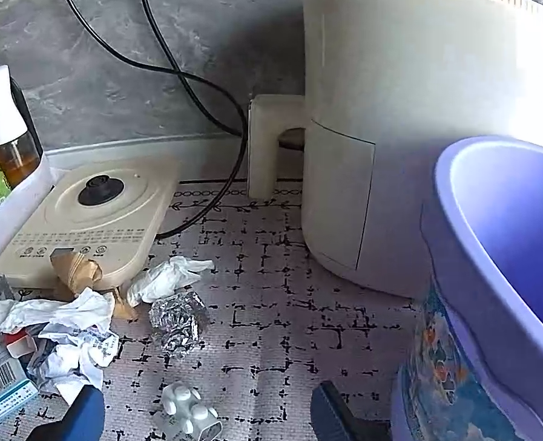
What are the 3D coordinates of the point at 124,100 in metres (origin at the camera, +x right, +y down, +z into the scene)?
(-0.182, -0.163, 0.440)

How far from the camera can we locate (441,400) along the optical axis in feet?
0.45

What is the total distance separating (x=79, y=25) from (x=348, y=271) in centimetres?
41.8

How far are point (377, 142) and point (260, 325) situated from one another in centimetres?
16.3

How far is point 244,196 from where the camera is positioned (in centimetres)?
44.1

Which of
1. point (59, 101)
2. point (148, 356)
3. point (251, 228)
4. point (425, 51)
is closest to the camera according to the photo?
point (425, 51)

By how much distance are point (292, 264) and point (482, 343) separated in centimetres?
24.9

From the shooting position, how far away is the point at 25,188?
1.371 ft

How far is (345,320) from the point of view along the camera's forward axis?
28.9 centimetres

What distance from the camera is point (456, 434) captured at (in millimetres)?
125

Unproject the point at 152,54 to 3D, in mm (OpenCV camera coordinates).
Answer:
(-132, -207, 405)

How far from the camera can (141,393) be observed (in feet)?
0.76

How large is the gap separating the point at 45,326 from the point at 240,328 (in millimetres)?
147

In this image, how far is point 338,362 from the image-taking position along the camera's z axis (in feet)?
0.84

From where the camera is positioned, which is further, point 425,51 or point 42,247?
point 42,247

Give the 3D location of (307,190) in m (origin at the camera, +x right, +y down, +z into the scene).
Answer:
(0.031, -0.026, 0.318)

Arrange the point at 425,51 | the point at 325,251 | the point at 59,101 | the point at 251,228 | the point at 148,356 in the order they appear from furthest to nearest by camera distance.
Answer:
the point at 59,101 → the point at 251,228 → the point at 325,251 → the point at 148,356 → the point at 425,51

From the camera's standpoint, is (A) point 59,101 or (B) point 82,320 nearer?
(B) point 82,320

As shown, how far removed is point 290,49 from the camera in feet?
1.32

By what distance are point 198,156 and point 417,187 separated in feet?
1.00

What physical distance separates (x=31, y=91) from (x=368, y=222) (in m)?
0.46

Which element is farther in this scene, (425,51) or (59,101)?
(59,101)

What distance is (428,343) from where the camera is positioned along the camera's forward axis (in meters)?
0.15
